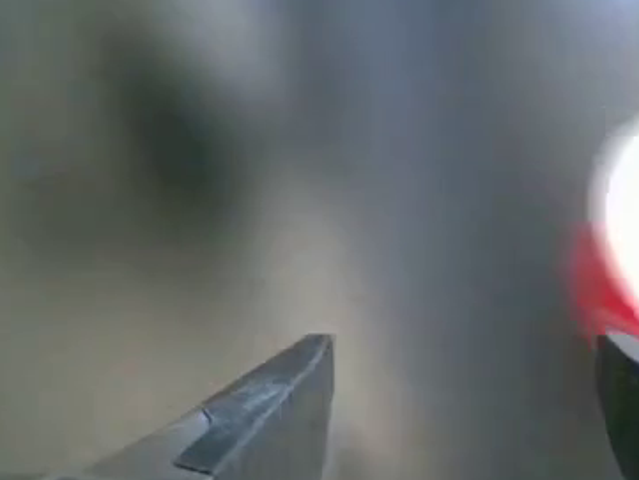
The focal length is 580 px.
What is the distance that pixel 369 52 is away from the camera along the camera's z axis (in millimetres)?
222

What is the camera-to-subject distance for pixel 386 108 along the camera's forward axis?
207 mm

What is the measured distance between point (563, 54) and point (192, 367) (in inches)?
6.80

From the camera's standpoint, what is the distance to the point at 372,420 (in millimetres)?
153

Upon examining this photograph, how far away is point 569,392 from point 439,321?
4.1 centimetres

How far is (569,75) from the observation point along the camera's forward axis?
20.6 centimetres

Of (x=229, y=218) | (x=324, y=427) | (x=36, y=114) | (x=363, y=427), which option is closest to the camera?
(x=324, y=427)

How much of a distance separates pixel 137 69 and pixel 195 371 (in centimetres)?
12.2

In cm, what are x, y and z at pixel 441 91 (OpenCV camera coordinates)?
(4.5, -5.4, 20.8)

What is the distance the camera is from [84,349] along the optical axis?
17.5cm

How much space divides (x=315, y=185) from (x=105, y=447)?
0.097 meters

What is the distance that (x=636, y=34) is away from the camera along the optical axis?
212mm

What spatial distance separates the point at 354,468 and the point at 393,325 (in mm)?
41

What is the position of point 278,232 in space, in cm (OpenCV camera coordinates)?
(-1.2, -0.2, 18.6)

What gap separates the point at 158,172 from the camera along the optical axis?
0.204 metres

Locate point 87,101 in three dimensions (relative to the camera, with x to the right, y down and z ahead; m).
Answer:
(-0.081, -0.049, 0.224)

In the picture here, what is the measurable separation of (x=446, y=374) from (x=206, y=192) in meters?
0.098

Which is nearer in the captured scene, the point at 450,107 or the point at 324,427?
the point at 324,427

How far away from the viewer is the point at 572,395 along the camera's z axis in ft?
0.484

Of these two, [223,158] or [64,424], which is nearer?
[64,424]

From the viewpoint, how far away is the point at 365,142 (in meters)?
0.201

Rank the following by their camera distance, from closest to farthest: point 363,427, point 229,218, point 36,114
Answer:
point 363,427, point 229,218, point 36,114

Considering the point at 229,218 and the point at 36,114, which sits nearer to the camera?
the point at 229,218
